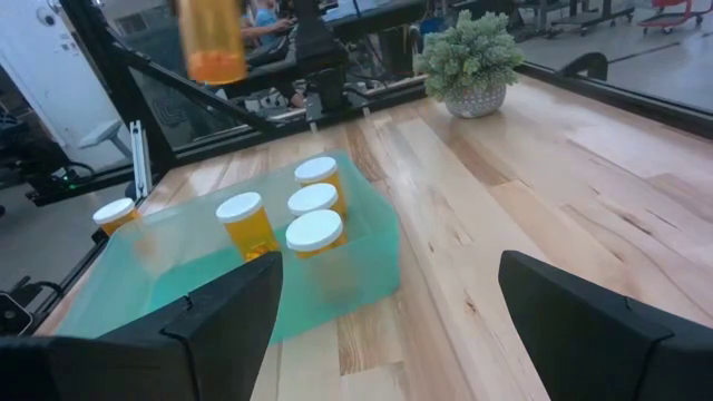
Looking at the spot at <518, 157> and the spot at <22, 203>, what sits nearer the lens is the spot at <518, 157>.
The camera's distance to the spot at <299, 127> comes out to 28.4 in.
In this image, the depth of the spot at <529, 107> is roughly 21.6 in.
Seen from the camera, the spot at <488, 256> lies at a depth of 11.9 in.
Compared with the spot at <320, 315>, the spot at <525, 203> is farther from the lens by 2.7 in.
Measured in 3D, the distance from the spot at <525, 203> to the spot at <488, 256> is 3.4 in.
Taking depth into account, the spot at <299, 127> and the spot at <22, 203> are 23.1 in apart.
